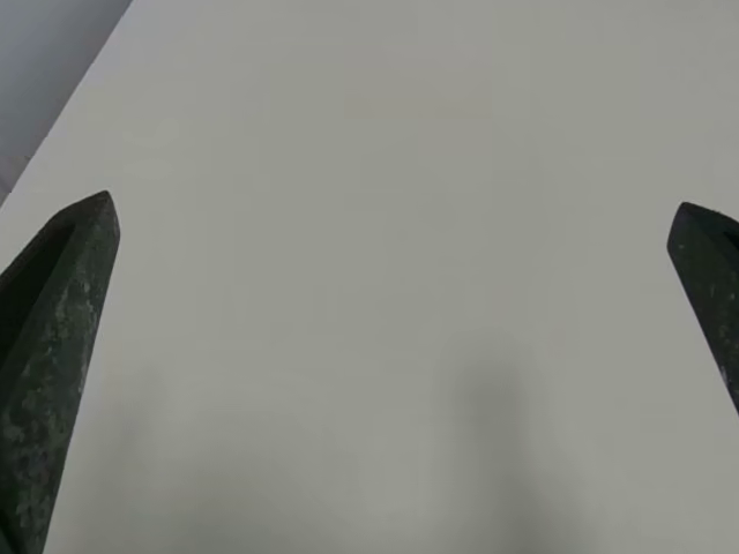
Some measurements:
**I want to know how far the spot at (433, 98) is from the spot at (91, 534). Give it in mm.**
~204 millimeters

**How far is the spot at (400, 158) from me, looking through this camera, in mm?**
~286 millimeters

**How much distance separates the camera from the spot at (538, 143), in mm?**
~274 millimeters

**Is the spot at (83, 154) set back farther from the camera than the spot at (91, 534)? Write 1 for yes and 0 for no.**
1

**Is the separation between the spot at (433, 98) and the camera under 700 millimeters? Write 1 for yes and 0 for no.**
1

